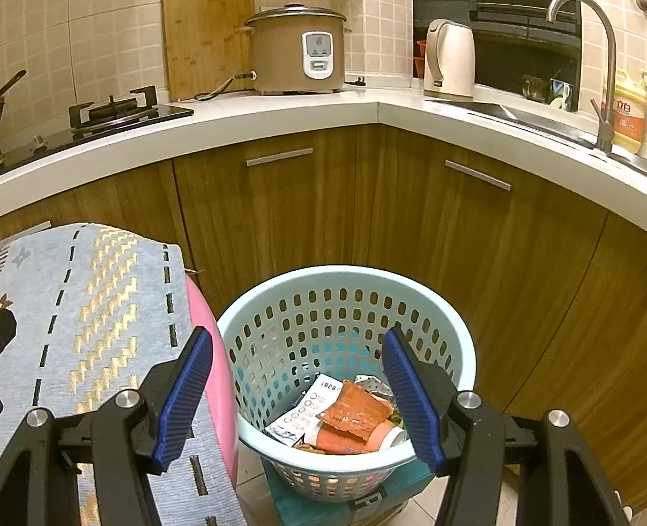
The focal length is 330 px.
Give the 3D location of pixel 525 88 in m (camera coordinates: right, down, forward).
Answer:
(0.679, -0.564, 0.826)

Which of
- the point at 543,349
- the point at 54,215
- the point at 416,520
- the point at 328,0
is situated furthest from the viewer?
the point at 328,0

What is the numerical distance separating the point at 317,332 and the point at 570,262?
42.1cm

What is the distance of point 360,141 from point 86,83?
833 millimetres

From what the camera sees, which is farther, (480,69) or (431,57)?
(480,69)

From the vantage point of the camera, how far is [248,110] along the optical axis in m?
0.545

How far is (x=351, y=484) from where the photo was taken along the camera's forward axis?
289mm

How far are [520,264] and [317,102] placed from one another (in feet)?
1.615

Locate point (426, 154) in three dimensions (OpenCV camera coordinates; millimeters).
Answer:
(209, -216, 615)

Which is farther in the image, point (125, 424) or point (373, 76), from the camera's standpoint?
point (373, 76)

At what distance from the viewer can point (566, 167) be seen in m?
0.375

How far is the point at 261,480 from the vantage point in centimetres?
68.5

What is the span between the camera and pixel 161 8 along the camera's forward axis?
27.61 inches

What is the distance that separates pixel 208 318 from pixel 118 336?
0.263 feet

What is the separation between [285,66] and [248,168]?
1.092 feet

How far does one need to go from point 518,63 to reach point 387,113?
659 millimetres

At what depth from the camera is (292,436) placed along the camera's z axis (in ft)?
1.298

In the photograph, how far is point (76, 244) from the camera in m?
0.324

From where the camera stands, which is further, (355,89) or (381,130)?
(355,89)

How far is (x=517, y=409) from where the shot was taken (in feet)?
1.923

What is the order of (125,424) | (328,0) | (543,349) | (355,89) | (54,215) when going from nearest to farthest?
(125,424)
(54,215)
(543,349)
(355,89)
(328,0)

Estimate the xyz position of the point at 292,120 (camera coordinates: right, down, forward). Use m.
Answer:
(-0.053, -0.260, 0.562)

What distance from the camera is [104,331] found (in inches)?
9.11
